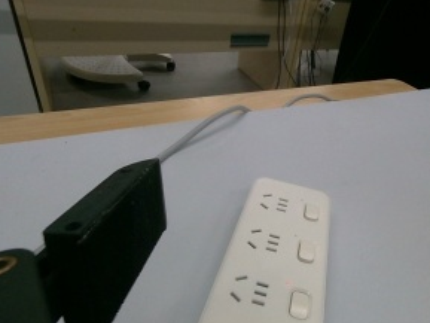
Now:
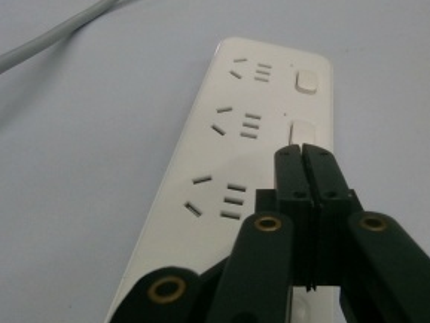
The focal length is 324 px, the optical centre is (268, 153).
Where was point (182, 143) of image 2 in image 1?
[229, 253]
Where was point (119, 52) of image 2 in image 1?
[184, 182]
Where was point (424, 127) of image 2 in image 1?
[401, 246]
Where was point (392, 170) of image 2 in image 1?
[373, 279]
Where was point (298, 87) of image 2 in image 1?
[305, 216]
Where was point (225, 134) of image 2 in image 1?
[256, 248]
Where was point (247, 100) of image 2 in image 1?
[271, 224]
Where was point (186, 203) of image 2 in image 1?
[231, 292]
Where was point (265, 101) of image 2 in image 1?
[283, 226]
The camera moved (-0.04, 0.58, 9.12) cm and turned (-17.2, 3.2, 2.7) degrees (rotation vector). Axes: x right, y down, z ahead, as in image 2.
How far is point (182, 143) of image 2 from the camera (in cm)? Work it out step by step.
In image 1: (229, 253)
Lens distortion: small
Without the rotation = (229, 253) rotated by (17.2, -3.2, -2.7) degrees = (215, 155)
Parallax in x = 215 - 182 = 33 px
Pixels from centre = 215 - 268 = -53 px
Depth = (focal length · move right - pixels from centre · move ahead) / parallax = (324 · (-0.04) - (-53) · 9.12) / 33 = (-12.96 - (-483.36)) / 33 = 470.4 / 33 = 14.3 cm
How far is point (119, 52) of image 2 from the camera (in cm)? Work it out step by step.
In image 1: (184, 182)
Lens distortion: small
Without the rotation = (184, 182) rotated by (17.2, -3.2, -2.7) degrees = (162, 88)
Parallax in x = 162 - 119 = 43 px
Pixels from centre = 162 - 268 = -106 px
Depth = (focal length · move right - pixels from centre · move ahead) / parallax = (324 · (-0.04) - (-106) · 9.12) / 43 = (-12.96 - (-966.72)) / 43 = 953.76 / 43 = 22.2 cm
